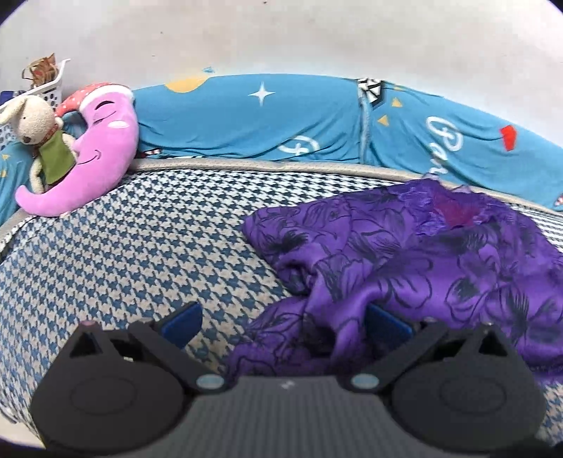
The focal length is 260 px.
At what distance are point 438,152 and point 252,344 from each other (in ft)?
1.54

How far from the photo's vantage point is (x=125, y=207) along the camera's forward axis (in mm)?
381

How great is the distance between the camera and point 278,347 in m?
0.21

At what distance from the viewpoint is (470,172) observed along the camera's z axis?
428 millimetres

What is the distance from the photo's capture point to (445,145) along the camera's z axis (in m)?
0.42

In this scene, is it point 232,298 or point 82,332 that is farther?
point 232,298

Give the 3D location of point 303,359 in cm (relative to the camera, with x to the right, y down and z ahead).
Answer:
(1.2, 9.3, 19.5)

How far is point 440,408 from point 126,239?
1.286 feet

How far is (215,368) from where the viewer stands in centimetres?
20.1

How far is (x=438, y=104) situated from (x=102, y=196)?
65.4cm

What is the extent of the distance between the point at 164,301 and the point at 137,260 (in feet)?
0.28

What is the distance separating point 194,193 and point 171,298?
0.679 feet

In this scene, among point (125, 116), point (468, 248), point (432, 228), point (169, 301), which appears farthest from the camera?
point (125, 116)

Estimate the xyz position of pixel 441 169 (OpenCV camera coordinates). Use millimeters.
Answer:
(305, -144, 442)

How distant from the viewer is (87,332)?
7.3 centimetres

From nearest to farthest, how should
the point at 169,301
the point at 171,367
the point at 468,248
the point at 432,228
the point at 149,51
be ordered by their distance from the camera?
1. the point at 171,367
2. the point at 468,248
3. the point at 169,301
4. the point at 432,228
5. the point at 149,51

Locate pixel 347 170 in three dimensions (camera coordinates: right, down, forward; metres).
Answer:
(0.109, -0.130, 0.453)

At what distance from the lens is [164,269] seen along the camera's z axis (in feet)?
0.94

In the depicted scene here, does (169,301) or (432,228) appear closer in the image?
(169,301)

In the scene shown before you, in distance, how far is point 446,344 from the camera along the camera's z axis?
0.08 m

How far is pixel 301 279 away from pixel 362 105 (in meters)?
0.35

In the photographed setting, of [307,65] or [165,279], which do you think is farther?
[307,65]

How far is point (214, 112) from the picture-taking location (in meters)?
0.46
